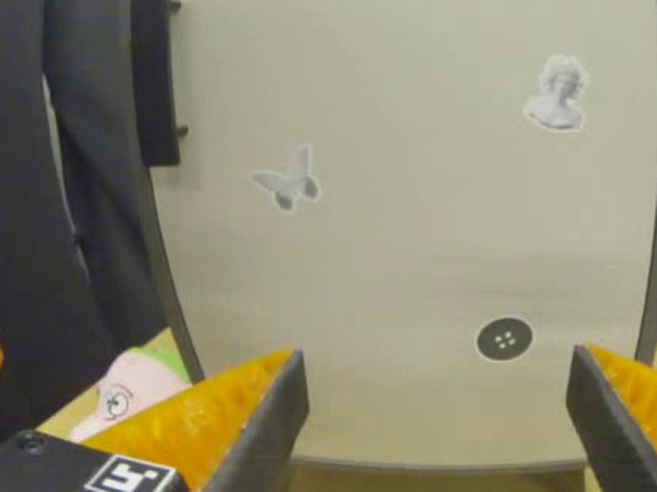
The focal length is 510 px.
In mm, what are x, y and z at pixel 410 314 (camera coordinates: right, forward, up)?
(52, 324, -52)

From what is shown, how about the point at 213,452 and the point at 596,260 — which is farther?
the point at 596,260

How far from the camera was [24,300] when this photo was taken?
3.108 feet

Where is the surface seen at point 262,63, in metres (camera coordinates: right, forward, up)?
(-0.044, 0.285, 0.123)

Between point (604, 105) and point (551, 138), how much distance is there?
1.55 inches

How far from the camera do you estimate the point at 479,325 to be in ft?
1.034

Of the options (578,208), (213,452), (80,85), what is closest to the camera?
(213,452)

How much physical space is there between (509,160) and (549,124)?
0.034 metres

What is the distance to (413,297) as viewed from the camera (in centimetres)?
31.8

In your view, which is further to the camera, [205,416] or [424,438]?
[424,438]

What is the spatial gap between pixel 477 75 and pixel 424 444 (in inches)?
12.20

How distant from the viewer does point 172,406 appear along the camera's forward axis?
0.392ft

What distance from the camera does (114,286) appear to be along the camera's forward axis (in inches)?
47.77

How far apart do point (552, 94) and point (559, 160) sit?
0.044m

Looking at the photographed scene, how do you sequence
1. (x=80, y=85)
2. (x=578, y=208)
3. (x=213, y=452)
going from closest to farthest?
1. (x=213, y=452)
2. (x=578, y=208)
3. (x=80, y=85)

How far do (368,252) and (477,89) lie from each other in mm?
131

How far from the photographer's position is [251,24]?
27.8 cm

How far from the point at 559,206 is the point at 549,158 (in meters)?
0.034

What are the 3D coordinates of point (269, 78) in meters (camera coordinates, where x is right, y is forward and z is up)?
(-0.039, 0.288, 0.112)

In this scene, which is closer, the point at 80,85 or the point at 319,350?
the point at 319,350

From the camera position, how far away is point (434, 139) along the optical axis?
0.912ft

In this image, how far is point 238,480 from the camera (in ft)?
0.315

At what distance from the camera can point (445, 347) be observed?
327mm
